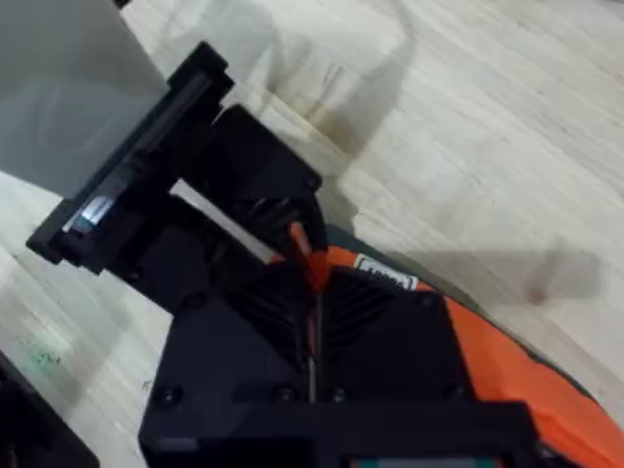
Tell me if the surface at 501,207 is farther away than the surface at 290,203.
yes

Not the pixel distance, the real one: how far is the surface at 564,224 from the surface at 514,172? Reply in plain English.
It's about 0.046 m.

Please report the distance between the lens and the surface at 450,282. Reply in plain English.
The depth is 0.320 m.

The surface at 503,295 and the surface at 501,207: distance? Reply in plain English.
Just about 0.059 m.

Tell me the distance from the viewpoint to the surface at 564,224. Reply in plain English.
It's 0.311 m away.

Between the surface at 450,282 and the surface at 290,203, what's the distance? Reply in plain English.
Roughly 0.152 m in a straight line.

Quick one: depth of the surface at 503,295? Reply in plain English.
Looks like 0.314 m.

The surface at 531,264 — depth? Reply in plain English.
It's roughly 0.313 m from the lens.

